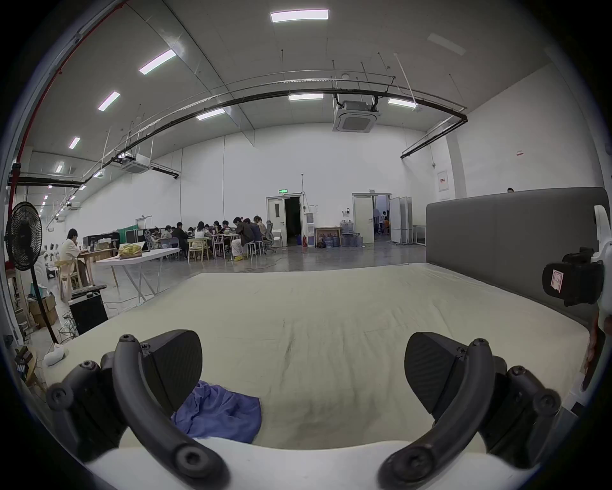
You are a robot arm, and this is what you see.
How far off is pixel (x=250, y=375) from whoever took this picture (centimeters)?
36.2 cm
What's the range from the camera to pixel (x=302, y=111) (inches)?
231.8 in
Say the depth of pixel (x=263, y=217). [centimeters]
740.3 cm
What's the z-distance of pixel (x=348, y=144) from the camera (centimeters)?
697.9 cm
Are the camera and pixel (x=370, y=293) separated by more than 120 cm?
no
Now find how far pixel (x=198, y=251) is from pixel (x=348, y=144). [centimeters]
724.7 cm
